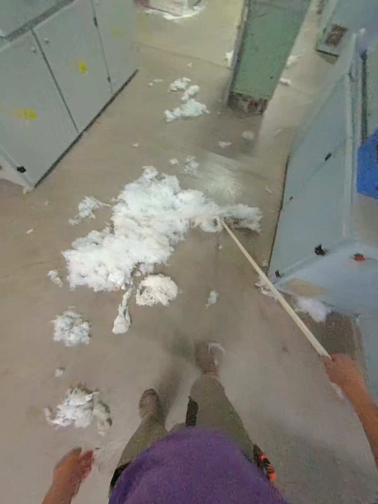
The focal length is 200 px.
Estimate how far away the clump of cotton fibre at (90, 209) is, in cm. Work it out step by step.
Edges: (69, 223), (100, 200)
Actual size: about 29.5 cm
Apparent size = sqrt((100 - 69)^2 + (223 - 200)^2) = 39 px
Distance from the camera = focal length * actual size / apparent size = 200 * 29.5 / 39 = 151.3 cm
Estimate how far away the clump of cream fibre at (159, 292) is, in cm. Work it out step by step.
Edges: (136, 290), (179, 290)
Actual size: about 28.8 cm
Apparent size = 179 - 136 = 43 px
Distance from the camera = focal length * actual size / apparent size = 200 * 28.8 / 43 = 134.0 cm
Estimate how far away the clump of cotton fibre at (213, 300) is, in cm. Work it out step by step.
Edges: (214, 290), (208, 307)
Actual size: about 12.7 cm
Apparent size = sqrt((214 - 208)^2 + (307 - 290)^2) = 18 px
Distance from the camera = focal length * actual size / apparent size = 200 * 12.7 / 18 = 141.1 cm
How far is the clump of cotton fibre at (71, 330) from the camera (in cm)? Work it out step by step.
Edges: (53, 328), (90, 328)
Actual size: about 23.0 cm
Apparent size = 90 - 53 = 37 px
Distance from the camera = focal length * actual size / apparent size = 200 * 23.0 / 37 = 124.3 cm
